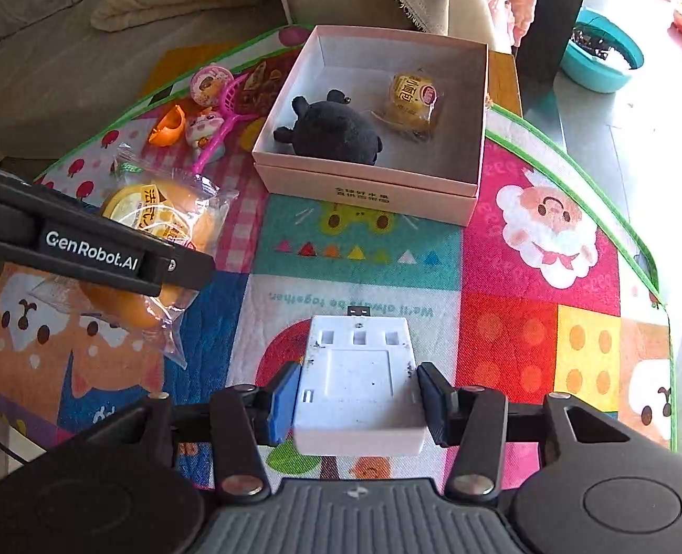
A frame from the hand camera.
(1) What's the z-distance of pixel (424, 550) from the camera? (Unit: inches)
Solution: Pixel (424, 550) sits about 1.6 inches away.
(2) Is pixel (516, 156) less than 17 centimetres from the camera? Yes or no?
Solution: No
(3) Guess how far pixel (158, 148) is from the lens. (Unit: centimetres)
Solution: Pixel (158, 148) sits about 40.3 centimetres away.
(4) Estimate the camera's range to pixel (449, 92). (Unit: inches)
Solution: Approximately 15.3 inches.
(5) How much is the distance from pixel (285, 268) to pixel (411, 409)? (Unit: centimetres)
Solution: roughly 24.9 centimetres
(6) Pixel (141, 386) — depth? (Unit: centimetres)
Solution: Around 31.8 centimetres.
